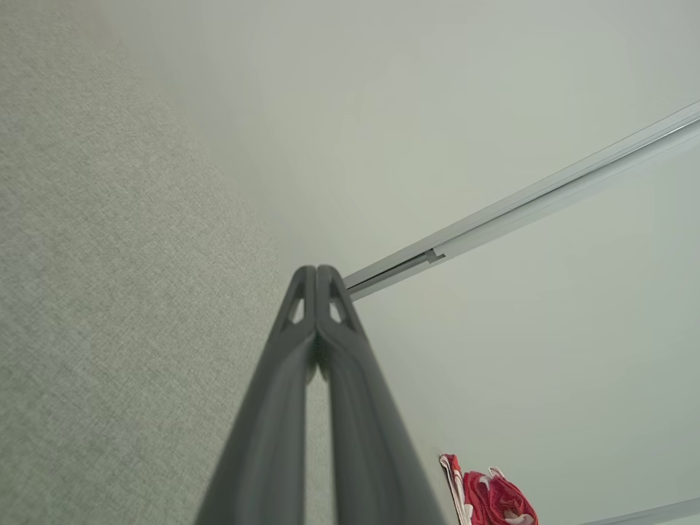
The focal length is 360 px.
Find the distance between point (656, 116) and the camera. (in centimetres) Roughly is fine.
62cm
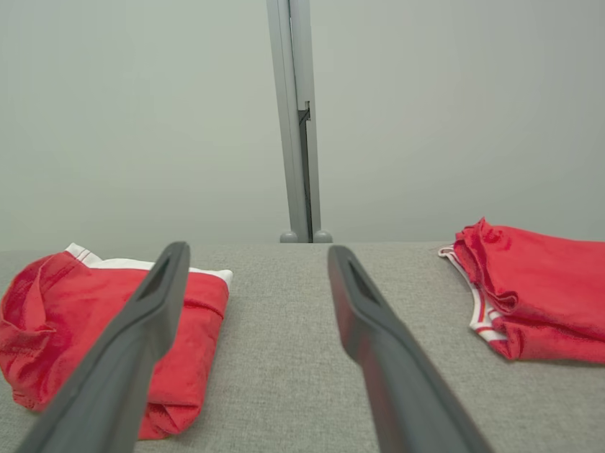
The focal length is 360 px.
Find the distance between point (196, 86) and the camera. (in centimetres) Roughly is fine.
65cm
